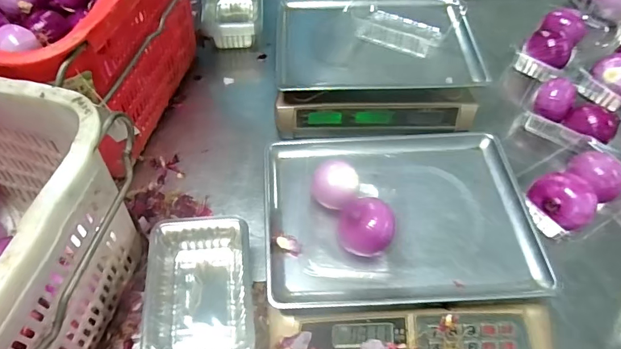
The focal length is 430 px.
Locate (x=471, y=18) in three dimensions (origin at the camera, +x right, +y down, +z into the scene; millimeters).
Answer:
(353, -347, 974)

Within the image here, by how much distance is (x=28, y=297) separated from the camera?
1.177 ft

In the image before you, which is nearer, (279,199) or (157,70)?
(279,199)

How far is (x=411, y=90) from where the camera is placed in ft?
2.37

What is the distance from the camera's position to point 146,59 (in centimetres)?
64.3

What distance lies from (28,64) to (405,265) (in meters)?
0.49

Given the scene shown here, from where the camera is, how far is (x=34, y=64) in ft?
1.47

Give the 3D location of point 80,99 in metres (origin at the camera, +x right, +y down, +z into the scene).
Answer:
(-0.234, -0.077, 0.414)

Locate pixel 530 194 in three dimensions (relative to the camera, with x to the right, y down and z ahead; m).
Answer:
(0.323, 0.030, 0.660)

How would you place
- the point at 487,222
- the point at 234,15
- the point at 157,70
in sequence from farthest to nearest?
the point at 234,15
the point at 157,70
the point at 487,222

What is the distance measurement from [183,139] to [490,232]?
1.680 feet

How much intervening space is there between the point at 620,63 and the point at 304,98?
1.722ft

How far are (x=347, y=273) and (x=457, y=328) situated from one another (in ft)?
0.47

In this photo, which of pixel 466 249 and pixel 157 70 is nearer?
pixel 466 249

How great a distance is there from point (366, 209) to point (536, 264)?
21.3cm

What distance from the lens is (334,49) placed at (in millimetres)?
738

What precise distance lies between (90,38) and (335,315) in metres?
0.43

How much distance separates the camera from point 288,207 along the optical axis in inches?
22.61

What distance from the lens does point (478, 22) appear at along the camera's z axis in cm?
96.8

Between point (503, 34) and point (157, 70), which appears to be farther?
point (503, 34)

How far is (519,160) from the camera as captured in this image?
0.83 meters

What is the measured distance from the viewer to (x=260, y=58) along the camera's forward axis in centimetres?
87.2

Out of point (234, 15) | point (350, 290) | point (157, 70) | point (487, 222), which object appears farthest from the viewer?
point (234, 15)
